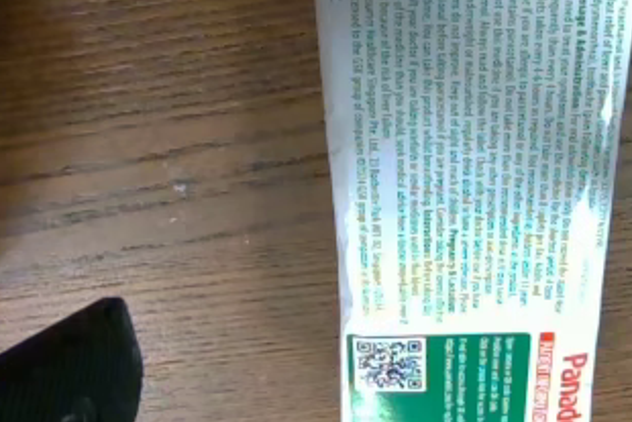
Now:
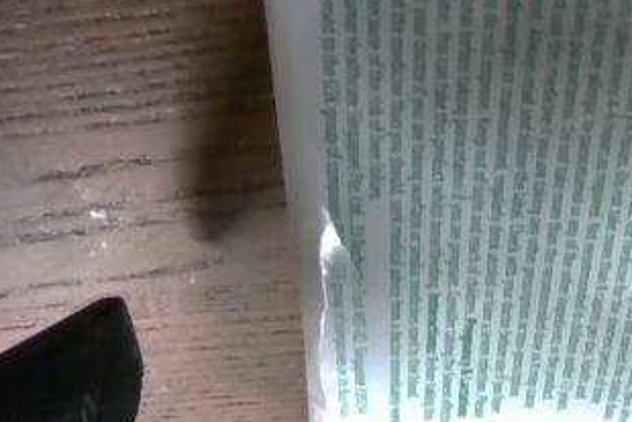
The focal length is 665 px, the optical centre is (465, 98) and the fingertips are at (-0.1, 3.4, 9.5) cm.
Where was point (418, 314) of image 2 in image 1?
[417, 226]
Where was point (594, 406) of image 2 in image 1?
[547, 302]
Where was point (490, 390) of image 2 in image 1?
[470, 288]
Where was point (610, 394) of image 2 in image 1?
[557, 291]
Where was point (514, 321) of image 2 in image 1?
[484, 231]
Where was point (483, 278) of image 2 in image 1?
[461, 198]
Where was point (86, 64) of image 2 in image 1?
[178, 71]
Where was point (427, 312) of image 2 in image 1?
[423, 225]
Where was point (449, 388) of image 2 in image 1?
[441, 287]
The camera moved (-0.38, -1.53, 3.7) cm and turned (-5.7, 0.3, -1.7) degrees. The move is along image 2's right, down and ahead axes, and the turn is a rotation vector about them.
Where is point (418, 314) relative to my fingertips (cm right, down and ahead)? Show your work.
Match in image 1: (417, 226)
Lens distortion: small
Corrected for the turn = (417, 226) rotated by (5.7, -0.3, 1.7) degrees = (411, 157)
Shift in y = 157 - 314 = -157 px
Pixels from centre = 157 - 98 = 59 px
Depth = (focal length · move down - pixels from centre · move ahead) / shift = (665 · (-1.53) - 59 · 3.7) / (-157) = (-1017.45 - 218.3) / (-157) = -1235.75 / (-157) = 7.9 cm
Right of the camera = (x - centre x) · depth / focal length = (418 - 465) · 7.9 / 665 = -0.6 cm
Down from the camera = (y - centre y) · depth / focal length = (314 - 98) · 7.9 / 665 = 2.6 cm
From the fingertips = (right, down, depth) - fingertips = (-0.6, 2.6, 7.9) - (-0.1, 3.4, 9.5) = (-0.5, -0.8, -1.6) cm
Would the fingertips close on that exact spot? maybe
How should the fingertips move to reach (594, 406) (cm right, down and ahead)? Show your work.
Match in image 1: (547, 302)
Lens distortion: small
Corrected for the turn = (547, 302) rotated by (5.7, -0.3, 1.7) degrees = (536, 234)
Shift in y = 234 - 406 = -172 px
Pixels from centre = 234 - 98 = 136 px
Depth = (focal length · move down - pixels from centre · move ahead) / shift = (665 · (-1.53) - 136 · 3.7) / (-172) = (-1017.45 - 503.2) / (-172) = -1520.65 / (-172) = 8.8 cm
Right of the camera = (x - centre x) · depth / focal length = (594 - 465) · 8.8 / 665 = 1.7 cm
Down from the camera = (y - centre y) · depth / focal length = (406 - 98) · 8.8 / 665 = 4.1 cm
From the fingertips = (right, down, depth) - fingertips = (1.7, 4.1, 8.8) - (-0.1, 3.4, 9.5) = (1.8, 0.7, -0.7) cm
Would the fingertips close on that exact spot? yes
